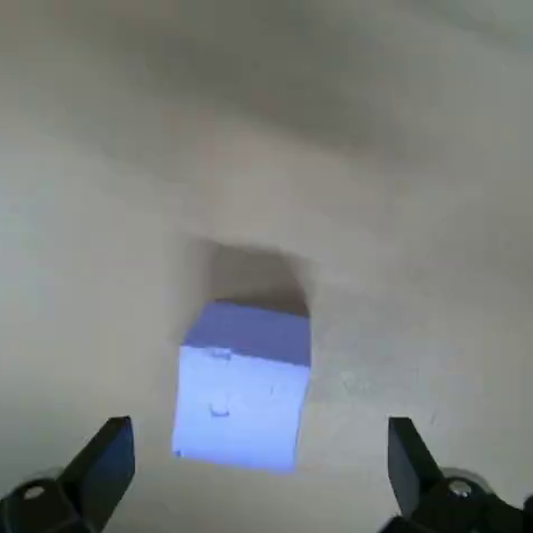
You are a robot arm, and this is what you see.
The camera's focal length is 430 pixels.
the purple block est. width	54 mm.
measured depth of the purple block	181 mm.
